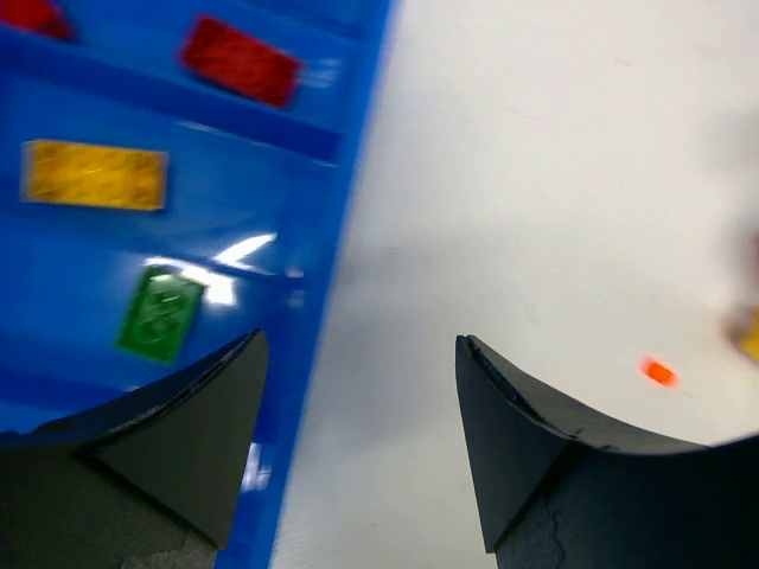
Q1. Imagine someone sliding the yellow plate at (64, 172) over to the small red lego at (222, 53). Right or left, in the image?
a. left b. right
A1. b. right

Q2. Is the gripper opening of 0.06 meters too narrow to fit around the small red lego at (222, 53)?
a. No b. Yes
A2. a. No

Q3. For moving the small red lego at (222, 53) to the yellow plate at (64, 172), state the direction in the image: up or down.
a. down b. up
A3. a. down

